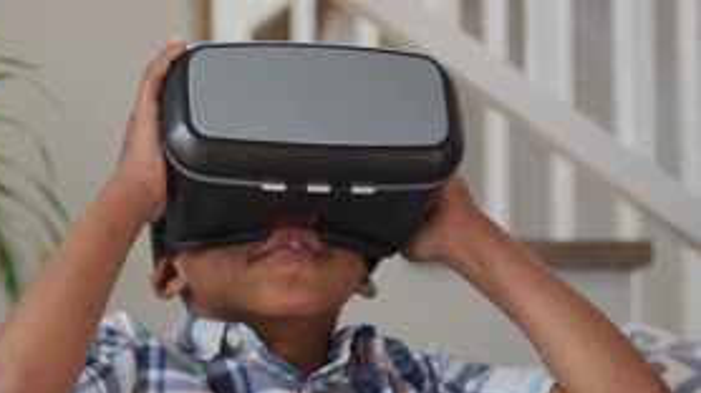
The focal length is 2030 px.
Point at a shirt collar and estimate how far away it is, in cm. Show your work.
Pixel: (250, 341)
Edges: (175, 333), (371, 358)
Apparent size = √((371 − 175)² + (358 − 333)²) = 198 px
True size ≈ 13.4 cm
Depth = focal length × true size ÷ apparent size = 2030 × 13.4 ÷ 198 = 137.4 cm
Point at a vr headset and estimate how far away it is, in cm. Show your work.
Pixel: (303, 142)
Edges: (165, 152), (462, 134)
Apparent size = √((462 − 165)² + (152 − 134)²) = 298 px
True size ≈ 18.4 cm
Depth = focal length × true size ÷ apparent size = 2030 × 18.4 ÷ 298 = 125.3 cm
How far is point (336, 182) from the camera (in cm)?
124.6
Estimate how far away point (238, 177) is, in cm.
123.9
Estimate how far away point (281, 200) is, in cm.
126.6
